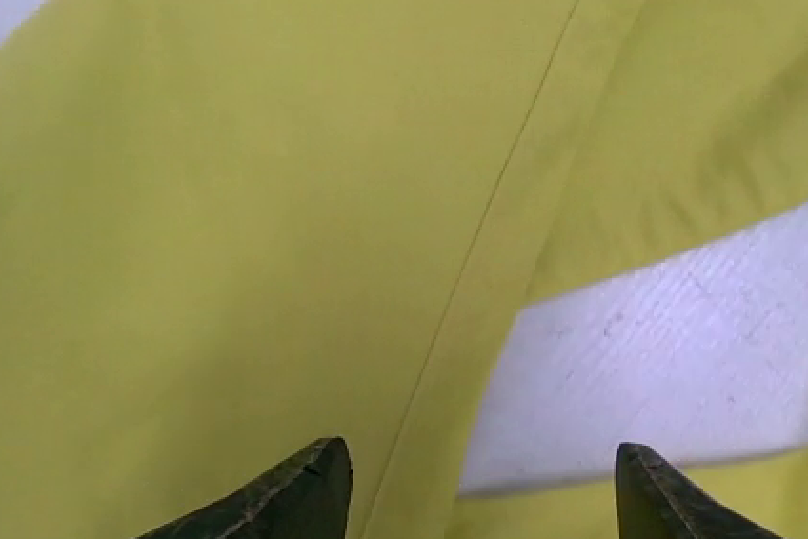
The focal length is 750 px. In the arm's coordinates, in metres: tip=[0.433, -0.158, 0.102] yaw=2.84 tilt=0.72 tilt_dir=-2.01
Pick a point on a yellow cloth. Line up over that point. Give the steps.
Yellow cloth: pixel (242, 208)
Where the gripper would land: (460, 389)
Gap right in the picture ≈ -0.059 m
Gap up in the picture ≈ 0.053 m
Picture right, in the arm's axes = (cos(yaw), sin(yaw)) = (cos(2.84), sin(2.84)) = (-0.955, 0.297)
Picture up, in the arm's axes = (-sin(yaw), cos(yaw)) = (-0.297, -0.955)
Move = gap right * picture right + gap up * picture up = -0.059 * (-0.955, 0.297) + 0.053 * (-0.297, -0.955) = (0.041, -0.068) m
New position = tip + move = (0.433, -0.158) + (0.041, -0.068) = (0.474, -0.226) m
Length of the move = sqrt(0.041^2 + (-0.068)^2) = 0.079 m
Lined up already (within 0.02 m)? 0.079 >= 0.02, so no
